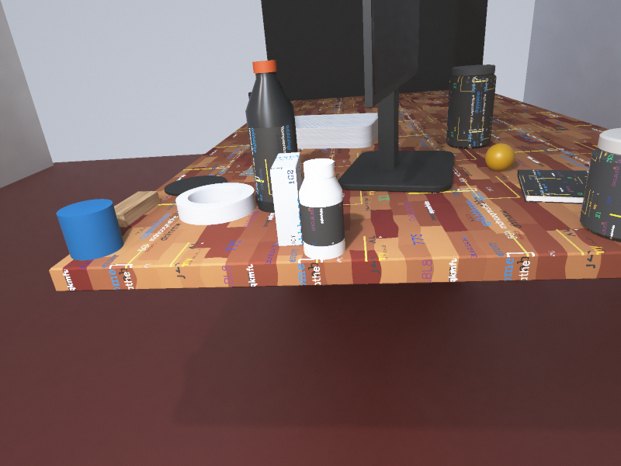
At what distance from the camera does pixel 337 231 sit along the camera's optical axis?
1.399 feet

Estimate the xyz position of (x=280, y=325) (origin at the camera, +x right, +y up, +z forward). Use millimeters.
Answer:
(-129, -398, 1831)

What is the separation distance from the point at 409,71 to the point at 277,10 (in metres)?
1.216

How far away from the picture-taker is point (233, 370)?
1587 millimetres

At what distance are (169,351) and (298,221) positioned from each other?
1469mm

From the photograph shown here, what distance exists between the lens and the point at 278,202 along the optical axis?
1.476 ft

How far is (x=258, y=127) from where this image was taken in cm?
52.9

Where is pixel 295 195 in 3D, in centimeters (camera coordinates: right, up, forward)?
(-1.6, 4.0, 44.6)

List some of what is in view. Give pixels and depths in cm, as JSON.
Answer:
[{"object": "cylinder", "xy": [91, 229], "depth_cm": 46.5}, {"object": "jar", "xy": [470, 106], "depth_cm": 77.9}, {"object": "bottle", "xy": [268, 128], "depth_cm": 52.7}, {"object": "tray", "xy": [336, 134], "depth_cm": 89.8}]

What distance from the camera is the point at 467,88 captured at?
2.525 ft

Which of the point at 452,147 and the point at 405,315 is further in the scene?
the point at 405,315

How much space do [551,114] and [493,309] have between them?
38.70 inches

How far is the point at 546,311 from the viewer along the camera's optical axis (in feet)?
5.823

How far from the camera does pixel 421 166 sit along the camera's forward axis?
2.266 feet

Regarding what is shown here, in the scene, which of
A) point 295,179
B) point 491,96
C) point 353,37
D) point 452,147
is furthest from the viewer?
point 353,37

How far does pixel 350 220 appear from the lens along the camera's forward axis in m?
0.527

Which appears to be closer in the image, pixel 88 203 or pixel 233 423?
pixel 88 203

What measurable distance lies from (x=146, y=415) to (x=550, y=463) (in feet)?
4.053
